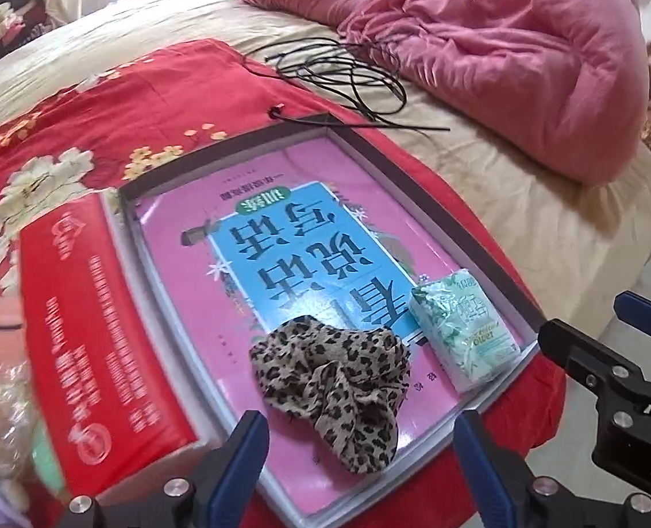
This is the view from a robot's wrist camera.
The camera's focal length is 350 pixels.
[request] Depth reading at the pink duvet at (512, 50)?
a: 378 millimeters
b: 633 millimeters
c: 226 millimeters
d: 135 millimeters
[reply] a
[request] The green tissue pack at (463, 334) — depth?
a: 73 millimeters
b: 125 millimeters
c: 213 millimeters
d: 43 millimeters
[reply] c
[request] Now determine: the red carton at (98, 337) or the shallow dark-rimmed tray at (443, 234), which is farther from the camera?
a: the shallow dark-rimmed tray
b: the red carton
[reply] a
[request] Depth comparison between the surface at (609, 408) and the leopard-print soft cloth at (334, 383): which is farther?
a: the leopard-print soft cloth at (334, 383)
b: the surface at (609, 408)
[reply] a
